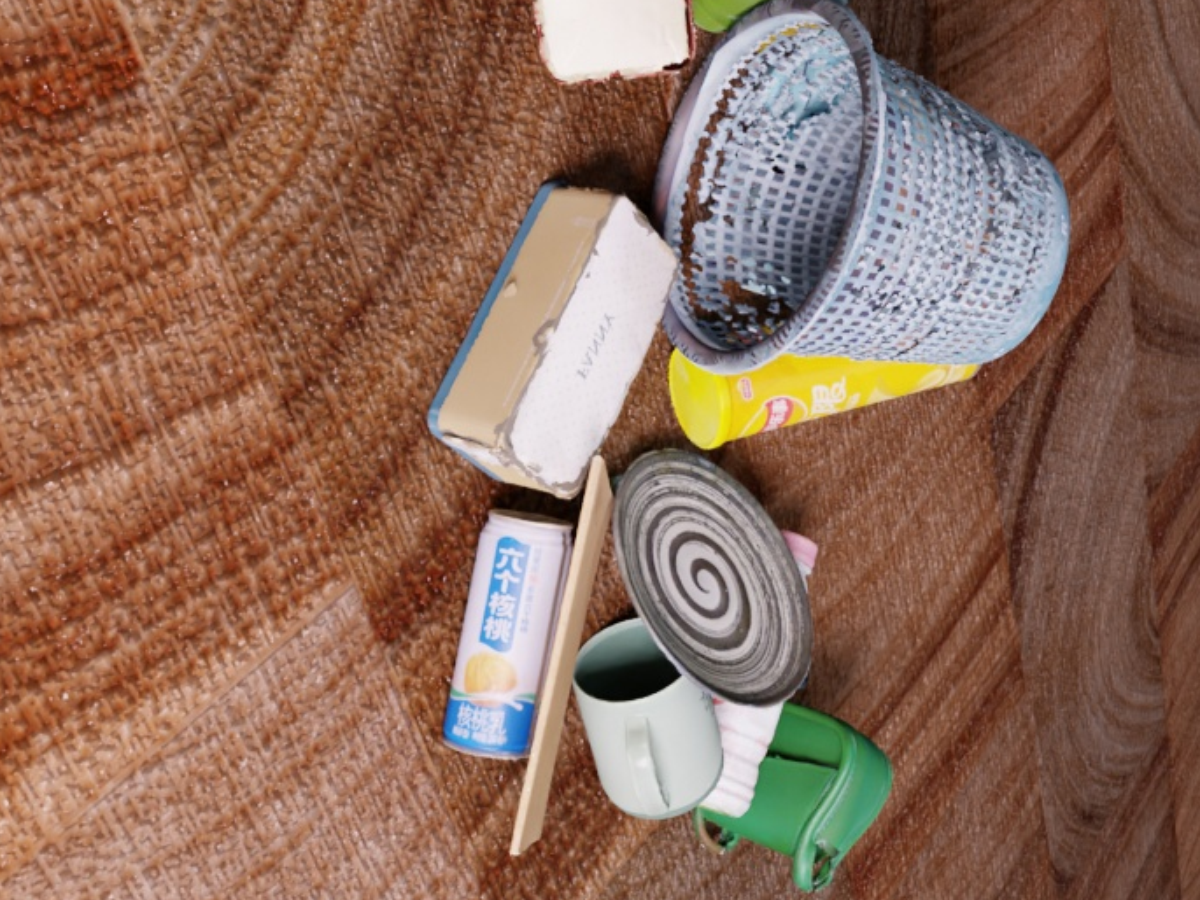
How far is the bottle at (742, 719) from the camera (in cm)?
112.6
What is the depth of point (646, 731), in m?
0.972
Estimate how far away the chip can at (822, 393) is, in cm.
108.4
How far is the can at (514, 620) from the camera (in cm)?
92.1
